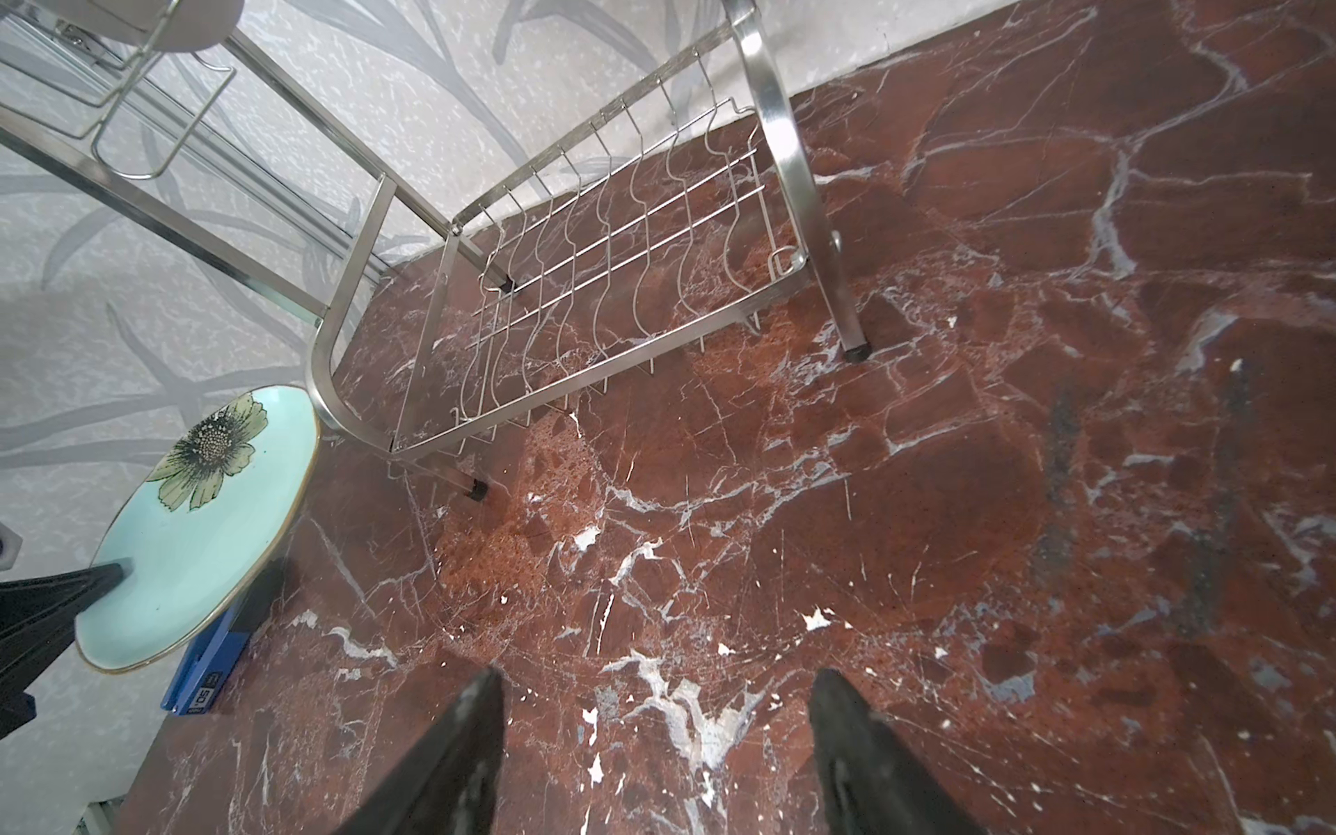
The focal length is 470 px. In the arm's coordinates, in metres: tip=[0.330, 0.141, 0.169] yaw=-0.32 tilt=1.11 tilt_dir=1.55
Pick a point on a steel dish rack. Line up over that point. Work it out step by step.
Steel dish rack: at (609, 268)
Where the gripper would land: (832, 714)
Error right in the picture ≈ -0.129 m
Error up in the picture ≈ 0.342 m
Picture right, in the arm's axes = (cos(yaw), sin(yaw)) = (cos(-0.32), sin(-0.32)) = (0.949, -0.315)
Picture up, in the arm's axes = (-sin(yaw), cos(yaw)) = (0.315, 0.949)
Move = error right × picture right + error up × picture up = -0.129 × (0.949, -0.315) + 0.342 × (0.315, 0.949) = (-0.015, 0.365) m
New position = tip + move = (0.330, 0.141) + (-0.015, 0.365) = (0.315, 0.506) m
Distance to move = √((-0.015)² + 0.365²) = 0.365 m
Already lined up (within 0.02 m)? 0.365 ≥ 0.02, so no
